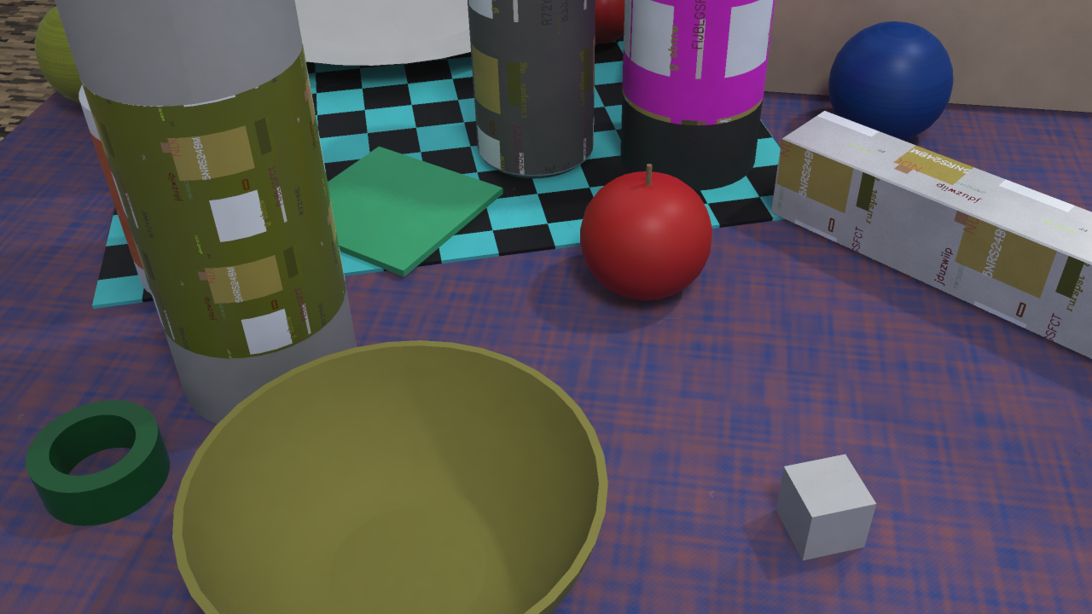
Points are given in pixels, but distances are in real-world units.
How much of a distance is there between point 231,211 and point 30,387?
0.527ft

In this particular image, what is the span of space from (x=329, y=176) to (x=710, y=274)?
0.723 ft

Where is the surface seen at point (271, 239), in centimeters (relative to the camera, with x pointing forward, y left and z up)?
(38.1, 10.0, 2.5)

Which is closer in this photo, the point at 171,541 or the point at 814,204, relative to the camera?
the point at 171,541

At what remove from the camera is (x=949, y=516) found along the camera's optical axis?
391 millimetres

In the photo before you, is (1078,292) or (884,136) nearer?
(1078,292)

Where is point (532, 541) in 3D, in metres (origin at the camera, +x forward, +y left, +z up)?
(0.372, 0.005, -0.084)

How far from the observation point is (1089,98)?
2.016ft

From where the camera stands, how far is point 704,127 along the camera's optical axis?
538 mm

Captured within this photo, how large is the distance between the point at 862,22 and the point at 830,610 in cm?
37.9

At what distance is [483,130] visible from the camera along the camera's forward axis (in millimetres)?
569

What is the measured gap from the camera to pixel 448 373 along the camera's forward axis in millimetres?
398

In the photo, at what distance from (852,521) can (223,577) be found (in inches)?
8.51

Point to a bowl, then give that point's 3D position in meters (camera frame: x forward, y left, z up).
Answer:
(393, 489), at (0.399, 0.058, -0.070)

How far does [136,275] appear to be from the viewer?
51.3 cm

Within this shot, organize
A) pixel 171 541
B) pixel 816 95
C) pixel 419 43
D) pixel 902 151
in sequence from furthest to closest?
pixel 419 43 > pixel 816 95 > pixel 902 151 > pixel 171 541

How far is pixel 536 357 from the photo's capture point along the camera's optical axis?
0.464m

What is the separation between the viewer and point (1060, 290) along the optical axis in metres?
0.447
